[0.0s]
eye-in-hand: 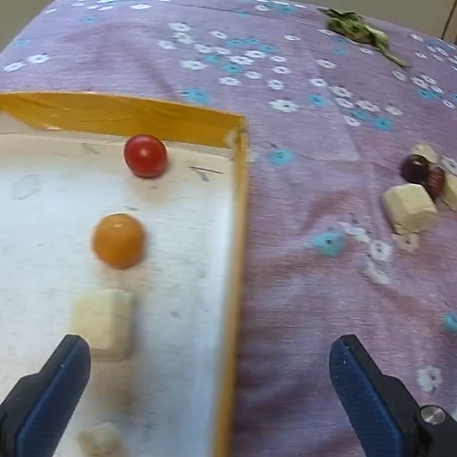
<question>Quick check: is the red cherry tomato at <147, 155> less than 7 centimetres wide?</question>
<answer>Yes</answer>
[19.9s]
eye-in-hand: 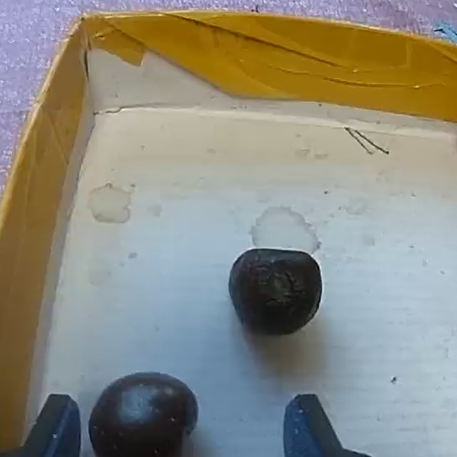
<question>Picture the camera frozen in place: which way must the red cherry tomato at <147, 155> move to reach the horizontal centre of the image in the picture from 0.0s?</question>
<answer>Right</answer>
